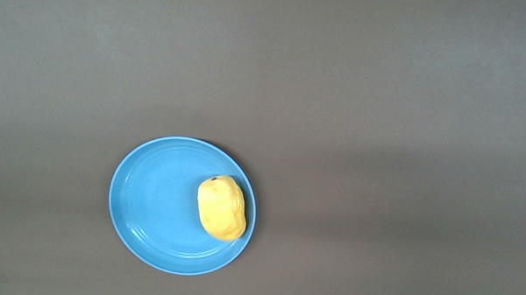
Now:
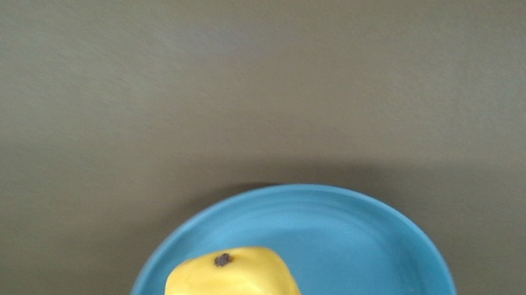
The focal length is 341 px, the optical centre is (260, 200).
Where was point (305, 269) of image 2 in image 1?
[189, 178]
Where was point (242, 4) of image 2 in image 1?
[152, 59]
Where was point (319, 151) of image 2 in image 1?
[192, 123]
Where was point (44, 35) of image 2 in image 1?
[71, 74]
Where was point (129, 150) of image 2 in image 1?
[109, 123]
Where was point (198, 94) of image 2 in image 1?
[136, 98]
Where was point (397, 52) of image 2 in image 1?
[224, 77]
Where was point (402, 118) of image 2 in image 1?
[229, 108]
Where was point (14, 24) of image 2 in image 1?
[60, 70]
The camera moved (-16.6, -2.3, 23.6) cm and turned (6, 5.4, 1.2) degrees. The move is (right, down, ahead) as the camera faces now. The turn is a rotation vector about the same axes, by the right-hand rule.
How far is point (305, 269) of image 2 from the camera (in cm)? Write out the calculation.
Match in image 1: (189, 178)
Lens distortion: small
Without the rotation = (189, 178) rotated by (-6, -5.4, -1.2) degrees = (155, 216)
Shift in x = 155 - 305 = -150 px
Pixels from centre = 155 - 260 = -105 px
Depth = (focal length · move right - pixels from centre · move ahead) / shift = (341 · (-16.6) - (-105) · 23.6) / (-150) = (-5660.6 - (-2478)) / (-150) = -3182.6 / (-150) = 21.2 cm
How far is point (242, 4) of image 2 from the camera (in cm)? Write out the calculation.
Match in image 1: (152, 59)
Lens distortion: small
Without the rotation = (152, 59) rotated by (-6, -5.4, -1.2) degrees = (118, 98)
Shift in x = 118 - 242 = -124 px
Pixels from centre = 118 - 260 = -142 px
Depth = (focal length · move right - pixels from centre · move ahead) / shift = (341 · (-16.6) - (-142) · 23.6) / (-124) = (-5660.6 - (-3351.2)) / (-124) = -2309.4 / (-124) = 18.6 cm
